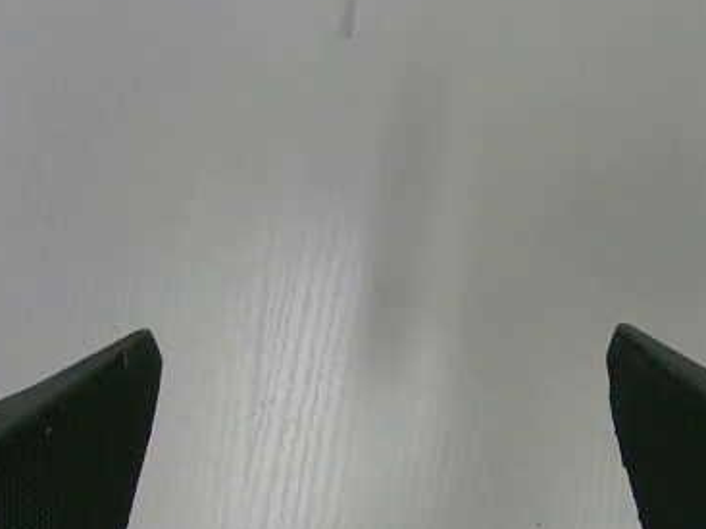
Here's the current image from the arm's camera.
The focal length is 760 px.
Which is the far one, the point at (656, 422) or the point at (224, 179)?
When the point at (656, 422) and the point at (224, 179) are compared by camera distance, the farther is the point at (224, 179).

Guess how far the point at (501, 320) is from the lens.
The scene depth at the point at (501, 320) is 32.2 centimeters.

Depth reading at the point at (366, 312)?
Looking through the camera, the point at (366, 312) is about 32.7 centimeters away.

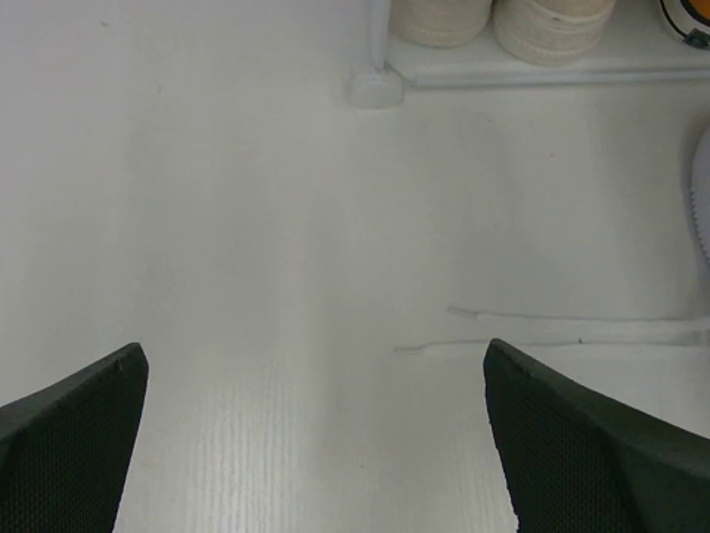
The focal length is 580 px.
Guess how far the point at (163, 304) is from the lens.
The scene depth at the point at (163, 304) is 40.0 centimeters.

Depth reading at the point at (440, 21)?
Looking through the camera, the point at (440, 21) is about 41.7 centimeters away.

